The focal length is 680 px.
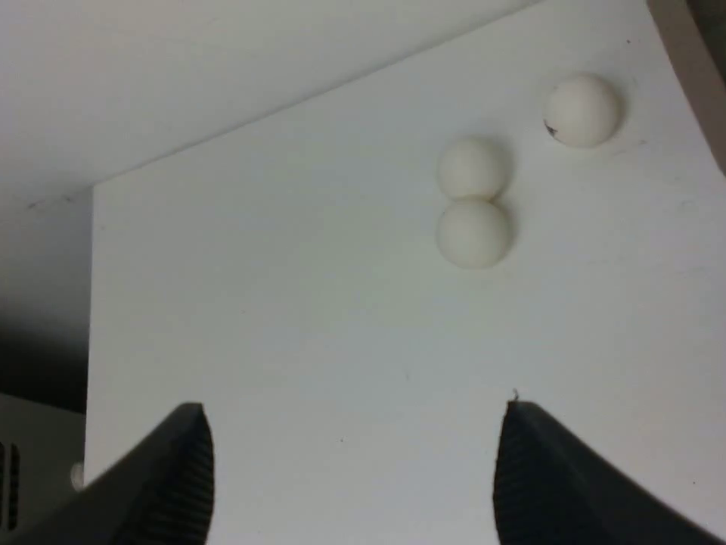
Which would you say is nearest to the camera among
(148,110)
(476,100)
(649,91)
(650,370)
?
(650,370)

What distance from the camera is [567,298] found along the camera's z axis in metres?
0.378

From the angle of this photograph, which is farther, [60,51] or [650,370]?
[60,51]

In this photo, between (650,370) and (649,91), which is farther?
(649,91)

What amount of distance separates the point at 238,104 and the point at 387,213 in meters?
0.152

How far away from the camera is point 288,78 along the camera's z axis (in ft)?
1.604

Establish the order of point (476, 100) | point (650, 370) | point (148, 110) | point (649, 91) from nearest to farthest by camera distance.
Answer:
1. point (650, 370)
2. point (649, 91)
3. point (476, 100)
4. point (148, 110)

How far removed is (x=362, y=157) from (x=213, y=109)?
12.5 centimetres

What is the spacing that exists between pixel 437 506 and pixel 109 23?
34.5 cm

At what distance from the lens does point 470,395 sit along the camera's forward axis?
14.92 inches

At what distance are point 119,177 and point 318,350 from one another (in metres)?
0.248

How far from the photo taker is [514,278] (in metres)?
0.393

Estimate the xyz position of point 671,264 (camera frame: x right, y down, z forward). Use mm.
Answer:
(160, -4, 363)

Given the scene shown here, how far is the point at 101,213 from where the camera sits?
1.799 ft

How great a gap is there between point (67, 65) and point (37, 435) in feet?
1.607

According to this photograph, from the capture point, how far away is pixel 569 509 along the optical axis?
88 millimetres

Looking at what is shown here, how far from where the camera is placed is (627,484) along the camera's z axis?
90mm

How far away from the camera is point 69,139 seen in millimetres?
506

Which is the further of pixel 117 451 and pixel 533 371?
pixel 117 451

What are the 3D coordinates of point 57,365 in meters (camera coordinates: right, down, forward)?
(-0.404, 0.123, 0.890)

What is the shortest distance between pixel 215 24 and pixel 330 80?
0.096 m

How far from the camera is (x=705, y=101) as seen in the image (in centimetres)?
30.0

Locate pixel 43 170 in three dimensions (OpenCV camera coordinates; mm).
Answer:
(-252, -80, 534)
